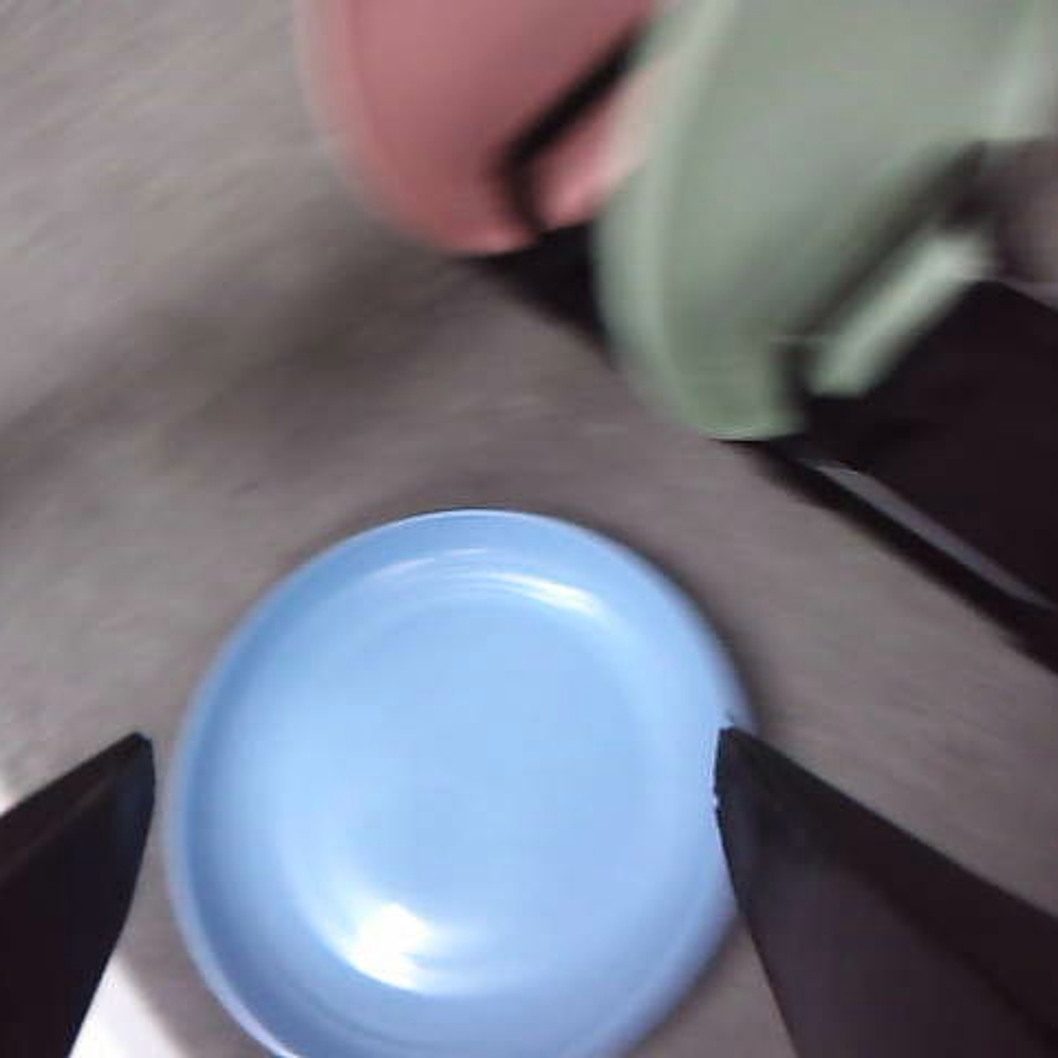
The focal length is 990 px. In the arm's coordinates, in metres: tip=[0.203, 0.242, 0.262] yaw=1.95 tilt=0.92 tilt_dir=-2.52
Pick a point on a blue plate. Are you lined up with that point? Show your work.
Blue plate: pixel (459, 776)
Spot straight below the gripper: (643, 962)
Error right in the picture ≈ -0.059 m
Error up in the picture ≈ 0.061 m
Picture right, in the arm's axes = (cos(yaw), sin(yaw)) = (cos(1.95), sin(1.95)) = (-0.370, 0.929)
Picture up, in the arm's axes = (-sin(yaw), cos(yaw)) = (-0.929, -0.370)
Move = error right × picture right + error up × picture up = -0.059 × (-0.370, 0.929) + 0.061 × (-0.929, -0.370) = (-0.035, -0.077) m
Goal = tip + move = (0.203, 0.242) + (-0.035, -0.077) = (0.168, 0.165) m
Distance to move = √((-0.035)² + (-0.077)²) = 0.085 m
Lined up (within 0.02 m)? 0.085 ≥ 0.02, so no
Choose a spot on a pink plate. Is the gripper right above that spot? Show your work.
Pink plate: pixel (450, 113)
Spot straight below the gripper: (643, 962)
Error right in the picture ≈ -0.039 m
Error up in the picture ≈ 0.308 m
Picture right, in the arm's axes = (cos(yaw), sin(yaw)) = (cos(1.95), sin(1.95)) = (-0.370, 0.929)
Picture up, in the arm's axes = (-sin(yaw), cos(yaw)) = (-0.929, -0.370)
Move = error right × picture right + error up × picture up = -0.039 × (-0.370, 0.929) + 0.308 × (-0.929, -0.370) = (-0.272, -0.150) m
Goal = tip + move = (0.203, 0.242) + (-0.272, -0.150) = (-0.069, 0.092) m
Distance to move = √((-0.272)² + (-0.150)²) = 0.311 m
Lined up (within 0.02 m)? 0.311 ≥ 0.02, so no
